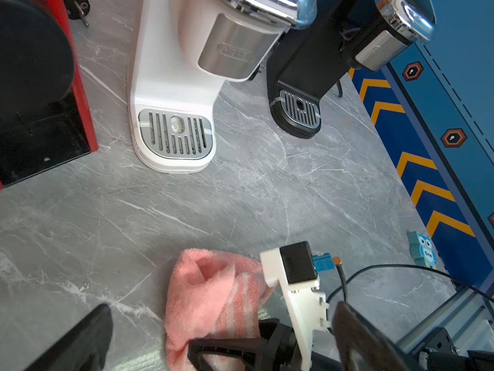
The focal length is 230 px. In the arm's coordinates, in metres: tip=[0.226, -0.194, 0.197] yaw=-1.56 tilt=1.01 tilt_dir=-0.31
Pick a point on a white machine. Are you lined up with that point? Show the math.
White machine: at (208, 33)
Spot straight below the gripper: (147, 310)
Gap right in the image ≈ -0.014 m, after correcting for the viewing angle (in raw pixels, the point is right of the landing spot)
Gap up in the image ≈ 0.167 m
Image right, in the arm's axes = (cos(yaw), sin(yaw)) = (cos(-1.56), sin(-1.56)) = (0.011, -1.000)
Image up, in the arm's axes = (-sin(yaw), cos(yaw)) = (1.000, 0.011)
Move = gap right × image right + gap up × image up = -0.014 × (0.011, -1.000) + 0.167 × (1.000, 0.011) = (0.167, 0.016) m
Goal = tip + move = (0.226, -0.194) + (0.167, 0.016) = (0.393, -0.178) m
Length of the move = √(0.167² + 0.016²) = 0.168 m
Lined up (within 0.02 m)? 0.168 ≥ 0.02, so no
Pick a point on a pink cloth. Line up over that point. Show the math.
Pink cloth: at (219, 290)
Spot straight below the gripper: (147, 310)
Gap right in the image ≈ 0.058 m
Gap up in the image ≈ 0.017 m
Image right, in the arm's axes = (cos(yaw), sin(yaw)) = (cos(-1.56), sin(-1.56)) = (0.011, -1.000)
Image up, in the arm's axes = (-sin(yaw), cos(yaw)) = (1.000, 0.011)
Move = gap right × image right + gap up × image up = 0.058 × (0.011, -1.000) + 0.017 × (1.000, 0.011) = (0.018, -0.058) m
Goal = tip + move = (0.226, -0.194) + (0.018, -0.058) = (0.244, -0.252) m
Length of the move = √(0.018² + (-0.058)²) = 0.061 m
Lined up before the move (within 0.02 m)? 0.061 ≥ 0.02, so no
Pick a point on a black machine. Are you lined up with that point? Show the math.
Black machine: at (370, 20)
Spot straight below the gripper: (147, 310)
Gap right in the image ≈ 0.207 m
Gap up in the image ≈ 0.323 m
Image right, in the arm's axes = (cos(yaw), sin(yaw)) = (cos(-1.56), sin(-1.56)) = (0.011, -1.000)
Image up, in the arm's axes = (-sin(yaw), cos(yaw)) = (1.000, 0.011)
Move = gap right × image right + gap up × image up = 0.207 × (0.011, -1.000) + 0.323 × (1.000, 0.011) = (0.325, -0.203) m
Goal = tip + move = (0.226, -0.194) + (0.325, -0.203) = (0.551, -0.397) m
Length of the move = √(0.325² + (-0.203)²) = 0.383 m
Lined up (within 0.02 m)? 0.383 ≥ 0.02, so no
